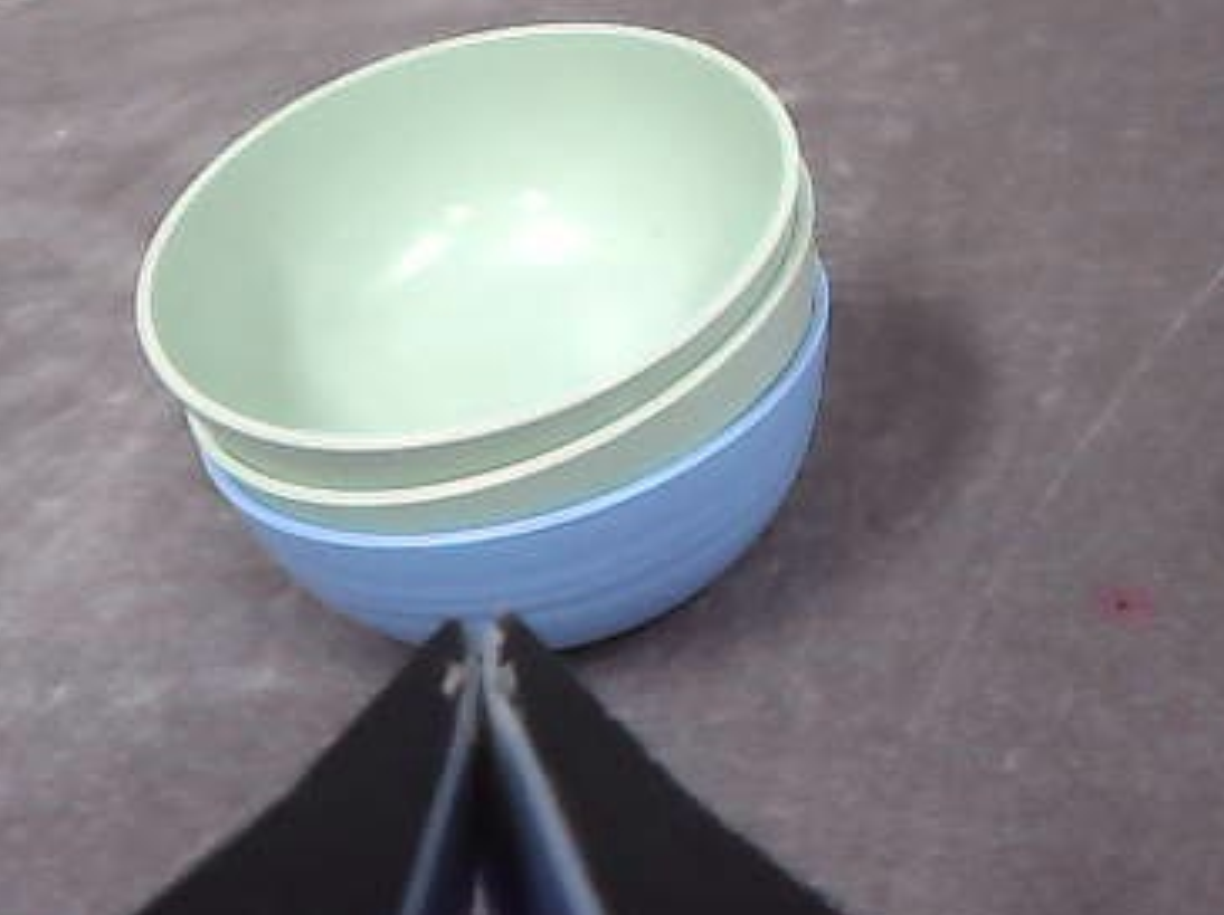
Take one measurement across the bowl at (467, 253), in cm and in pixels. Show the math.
True span ≈ 12.7 cm
Edges: (158, 377), (790, 124)
Span in pixels = √((790 - 158)² + (377 - 124)²) = 681 px
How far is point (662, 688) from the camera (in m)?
0.30
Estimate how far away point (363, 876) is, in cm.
8.6
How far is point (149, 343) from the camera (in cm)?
28.8
